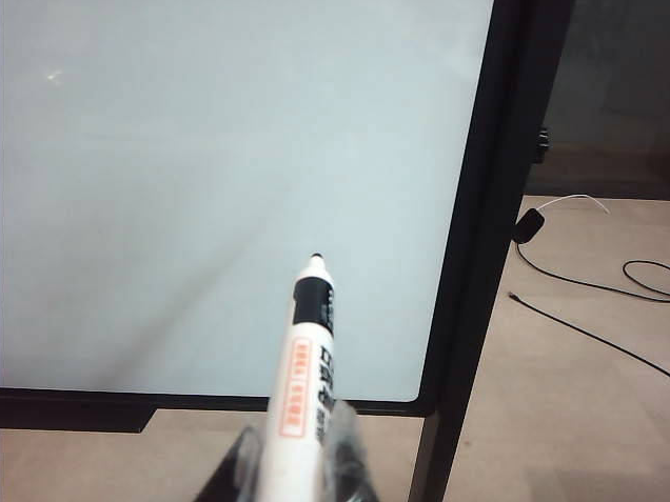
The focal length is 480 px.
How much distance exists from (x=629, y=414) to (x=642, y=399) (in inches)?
3.26

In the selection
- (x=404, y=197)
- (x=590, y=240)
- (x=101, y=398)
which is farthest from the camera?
(x=590, y=240)

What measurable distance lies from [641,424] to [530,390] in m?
0.27

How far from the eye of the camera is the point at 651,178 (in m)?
2.48

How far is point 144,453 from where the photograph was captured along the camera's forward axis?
116.8 centimetres

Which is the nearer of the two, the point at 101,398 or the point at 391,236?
the point at 391,236

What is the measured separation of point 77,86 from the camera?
0.884 feet

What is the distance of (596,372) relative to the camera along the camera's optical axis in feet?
4.53

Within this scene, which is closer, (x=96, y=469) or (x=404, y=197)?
(x=404, y=197)

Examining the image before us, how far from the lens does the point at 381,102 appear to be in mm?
271

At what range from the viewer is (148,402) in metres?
0.38

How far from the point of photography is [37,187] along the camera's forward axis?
0.30m

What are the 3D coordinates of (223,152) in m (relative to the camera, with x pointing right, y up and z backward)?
(-0.066, 0.059, -0.287)

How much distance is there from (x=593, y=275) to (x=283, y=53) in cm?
190.2

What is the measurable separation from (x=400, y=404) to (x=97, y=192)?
271mm

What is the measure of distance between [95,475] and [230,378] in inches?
38.20

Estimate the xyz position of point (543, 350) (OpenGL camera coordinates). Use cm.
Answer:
(62.9, -30.2, -144.8)

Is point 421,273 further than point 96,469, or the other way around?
point 96,469

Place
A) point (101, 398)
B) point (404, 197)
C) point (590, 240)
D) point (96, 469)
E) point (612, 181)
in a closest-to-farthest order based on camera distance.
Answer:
1. point (404, 197)
2. point (101, 398)
3. point (96, 469)
4. point (590, 240)
5. point (612, 181)

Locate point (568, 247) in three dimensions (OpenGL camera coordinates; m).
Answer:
(0.989, 0.013, -2.028)

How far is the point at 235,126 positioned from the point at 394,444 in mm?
1054

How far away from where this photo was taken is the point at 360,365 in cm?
36.9

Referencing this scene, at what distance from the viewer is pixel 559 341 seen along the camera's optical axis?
1.49 m
